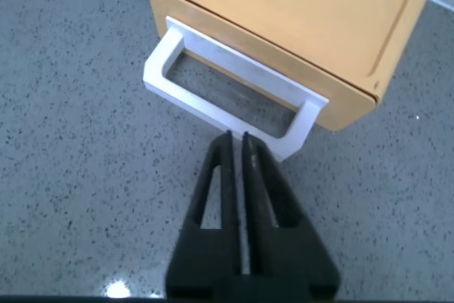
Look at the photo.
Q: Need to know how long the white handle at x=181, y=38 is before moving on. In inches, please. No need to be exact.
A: 6
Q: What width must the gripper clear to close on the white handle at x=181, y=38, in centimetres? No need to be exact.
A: 6
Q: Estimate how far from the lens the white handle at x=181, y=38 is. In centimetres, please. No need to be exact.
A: 24
